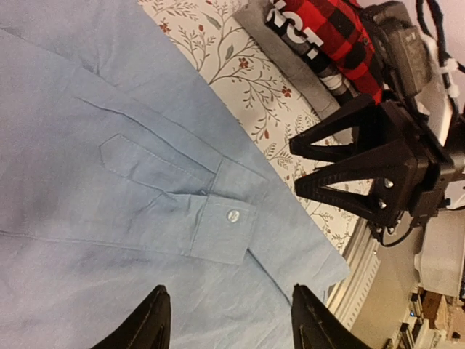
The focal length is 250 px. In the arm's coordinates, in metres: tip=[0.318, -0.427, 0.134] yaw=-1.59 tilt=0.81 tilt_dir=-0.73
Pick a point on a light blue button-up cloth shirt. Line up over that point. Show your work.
Light blue button-up cloth shirt: at (136, 187)
Where the gripper would land: (148, 248)
Offset right in the picture ≈ -0.010 m
Offset up in the picture ≈ 0.054 m
Picture right, in the arm's axes = (cos(yaw), sin(yaw)) = (cos(-1.59), sin(-1.59)) = (-0.019, -1.000)
Picture up, in the arm's axes = (-sin(yaw), cos(yaw)) = (1.000, -0.019)
Move = offset right · picture right + offset up · picture up = -0.010 · (-0.019, -1.000) + 0.054 · (1.000, -0.019) = (0.054, 0.009) m
New position = tip + move = (0.318, -0.427) + (0.054, 0.009) = (0.372, -0.418) m
Length of the move = √(0.054² + 0.009²) = 0.055 m
Lined up to begin with (within 0.02 m)? 0.055 ≥ 0.02, so no
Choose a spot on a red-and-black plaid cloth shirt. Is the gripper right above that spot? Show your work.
Red-and-black plaid cloth shirt: at (333, 19)
Where the gripper would land: (148, 248)
Offset right in the picture ≈ 0.188 m
Offset up in the picture ≈ 0.271 m
Picture right, in the arm's axes = (cos(yaw), sin(yaw)) = (cos(-1.59), sin(-1.59)) = (-0.019, -1.000)
Picture up, in the arm's axes = (-sin(yaw), cos(yaw)) = (1.000, -0.019)
Move = offset right · picture right + offset up · picture up = 0.188 · (-0.019, -1.000) + 0.271 · (1.000, -0.019) = (0.267, -0.193) m
New position = tip + move = (0.318, -0.427) + (0.267, -0.193) = (0.585, -0.620) m
Length of the move = √(0.267² + (-0.193)²) = 0.329 m
Lined up (within 0.02 m)? 0.329 ≥ 0.02, so no
